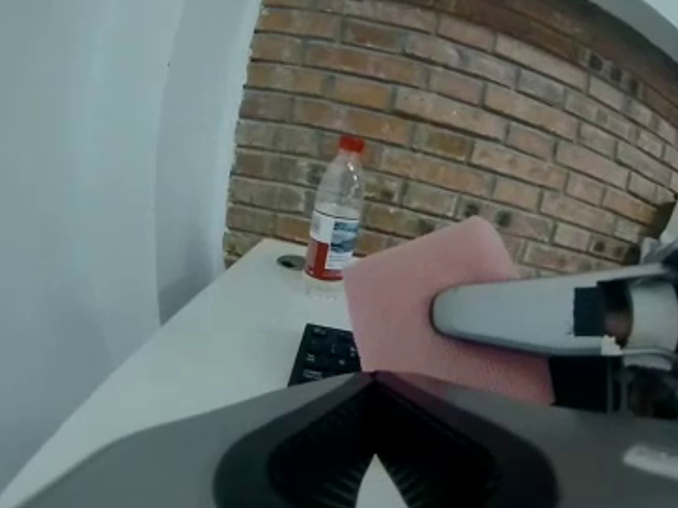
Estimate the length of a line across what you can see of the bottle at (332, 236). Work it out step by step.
Real size ≈ 20.5 cm
Opposite edges: (324, 290), (349, 137)
Apparent size = √((349 - 324)² + (290 - 137)²) = 155 px
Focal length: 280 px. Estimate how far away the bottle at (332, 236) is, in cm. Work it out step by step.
Depth = focal length × real size / apparent size = 280 × 20.5 / 155 = 37.0 cm
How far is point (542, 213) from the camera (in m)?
0.569
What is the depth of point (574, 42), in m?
0.465
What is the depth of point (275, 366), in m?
0.253
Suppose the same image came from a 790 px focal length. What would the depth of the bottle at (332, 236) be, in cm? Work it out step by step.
Depth = focal length × real size / apparent size = 790 × 20.5 / 155 = 104.5 cm
